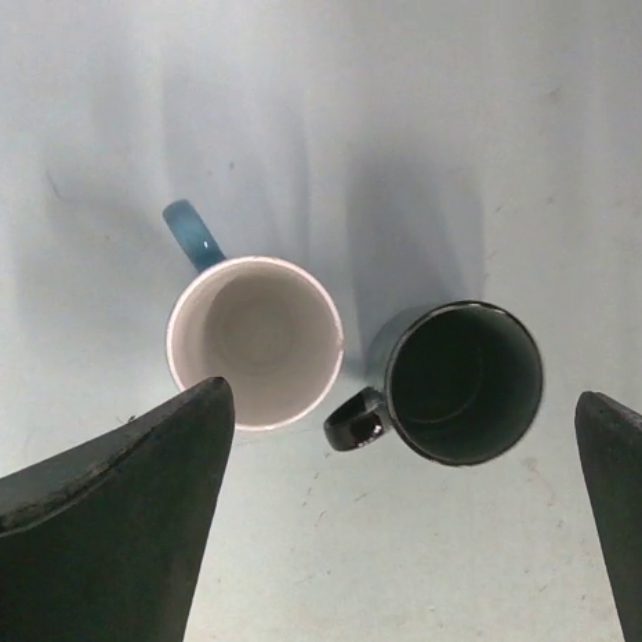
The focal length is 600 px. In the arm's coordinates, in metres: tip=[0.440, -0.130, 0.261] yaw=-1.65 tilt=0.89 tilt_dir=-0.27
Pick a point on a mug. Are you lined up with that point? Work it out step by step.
Mug: at (452, 392)
Where the gripper would land if it went straight down: (339, 366)
Offset right in the picture ≈ 0.087 m
Offset up in the picture ≈ -0.027 m
Picture right, in the arm's axes = (cos(yaw), sin(yaw)) = (cos(-1.65), sin(-1.65)) = (-0.079, -0.997)
Picture up, in the arm's axes = (-sin(yaw), cos(yaw)) = (0.997, -0.079)
Move = offset right × picture right + offset up × picture up = 0.087 × (-0.079, -0.997) + (-0.027) × (0.997, -0.079) = (-0.034, -0.085) m
Goal = tip + move = (0.440, -0.130) + (-0.034, -0.085) = (0.406, -0.215) m
Distance to move = √((-0.034)² + (-0.085)²) = 0.092 m
Lined up (within 0.02 m)? 0.092 ≥ 0.02, so no
